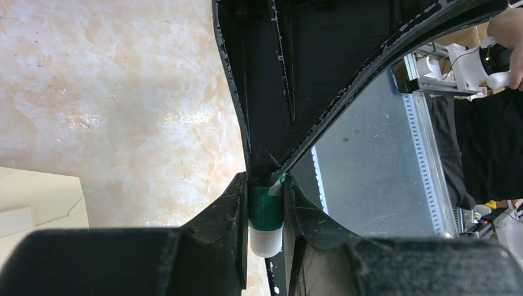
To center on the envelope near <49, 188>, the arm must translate left.
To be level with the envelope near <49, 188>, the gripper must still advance 1.9 inches.
